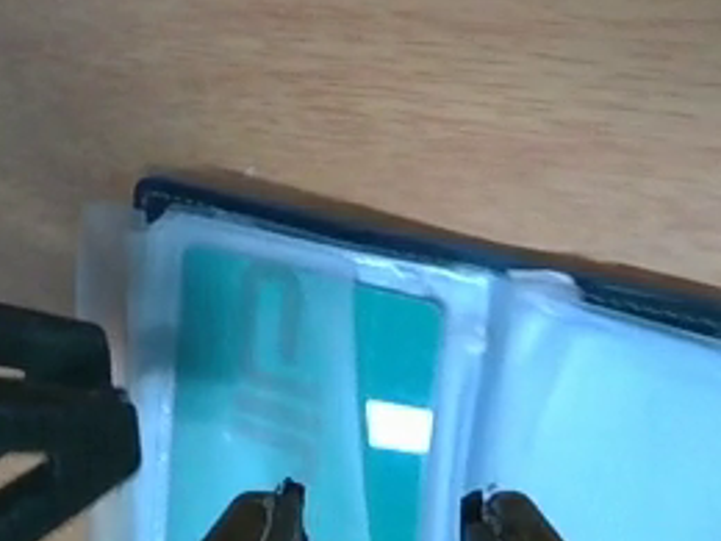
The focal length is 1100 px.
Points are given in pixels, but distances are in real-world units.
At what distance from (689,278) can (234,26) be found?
0.098 metres

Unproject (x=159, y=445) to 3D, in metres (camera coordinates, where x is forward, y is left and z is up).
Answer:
(0.232, 0.042, -0.036)

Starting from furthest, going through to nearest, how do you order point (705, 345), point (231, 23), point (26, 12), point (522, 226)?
point (26, 12)
point (231, 23)
point (522, 226)
point (705, 345)

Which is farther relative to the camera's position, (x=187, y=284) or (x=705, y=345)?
(x=187, y=284)

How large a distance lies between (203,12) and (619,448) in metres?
0.113

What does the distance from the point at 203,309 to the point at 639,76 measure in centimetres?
9.6

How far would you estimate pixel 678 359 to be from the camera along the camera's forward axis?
16.9 cm

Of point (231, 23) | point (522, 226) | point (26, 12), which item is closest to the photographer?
point (522, 226)

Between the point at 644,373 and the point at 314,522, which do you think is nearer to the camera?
the point at 644,373

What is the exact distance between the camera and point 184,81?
220 millimetres

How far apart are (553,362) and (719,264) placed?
31 millimetres

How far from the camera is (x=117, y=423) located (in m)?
0.196

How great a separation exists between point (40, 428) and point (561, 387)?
0.087 metres

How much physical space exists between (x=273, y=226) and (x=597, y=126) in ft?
0.221

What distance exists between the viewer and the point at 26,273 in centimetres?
25.5

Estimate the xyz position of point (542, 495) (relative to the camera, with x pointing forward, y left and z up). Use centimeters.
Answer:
(18.7, -3.1, -3.7)

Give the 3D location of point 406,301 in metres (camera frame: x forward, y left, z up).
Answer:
(0.195, -0.008, -0.005)

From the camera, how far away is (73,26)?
232 millimetres

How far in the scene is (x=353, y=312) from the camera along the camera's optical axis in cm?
20.0

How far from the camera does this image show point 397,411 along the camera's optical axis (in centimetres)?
20.1

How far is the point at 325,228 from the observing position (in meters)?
0.208

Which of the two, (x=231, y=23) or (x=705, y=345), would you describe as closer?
(x=705, y=345)

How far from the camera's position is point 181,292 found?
22.0 cm
